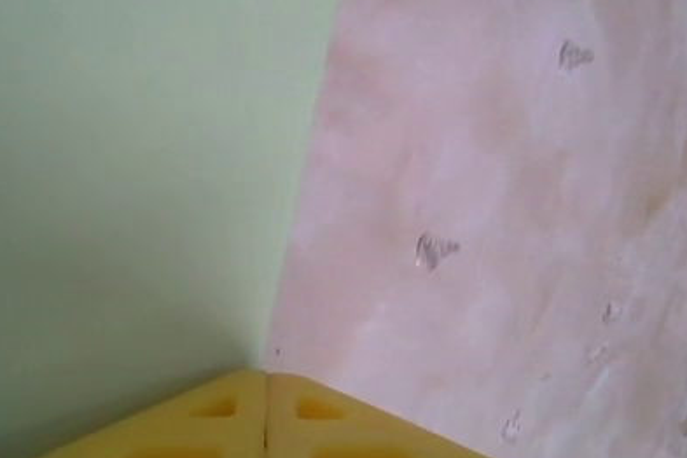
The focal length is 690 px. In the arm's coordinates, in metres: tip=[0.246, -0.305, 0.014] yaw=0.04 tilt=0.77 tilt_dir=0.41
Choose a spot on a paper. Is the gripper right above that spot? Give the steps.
Paper: at (13, 67)
Spot straight below the gripper: (252, 401)
Offset right in the image ≈ -0.030 m
Offset up in the image ≈ 0.047 m
Image right, in the arm's axes = (cos(yaw), sin(yaw)) = (cos(0.04), sin(0.04)) = (0.999, 0.040)
Image up, in the arm's axes = (-sin(yaw), cos(yaw)) = (-0.040, 0.999)
Move = offset right · image right + offset up · image up = -0.030 · (0.999, 0.040) + 0.047 · (-0.040, 0.999) = (-0.032, 0.046) m
Target = tip + move = (0.246, -0.305) + (-0.032, 0.046) = (0.214, -0.259) m
Distance to move = √((-0.032)² + 0.046²) = 0.056 m
Lined up (within 0.02 m)? 0.056 ≥ 0.02, so no
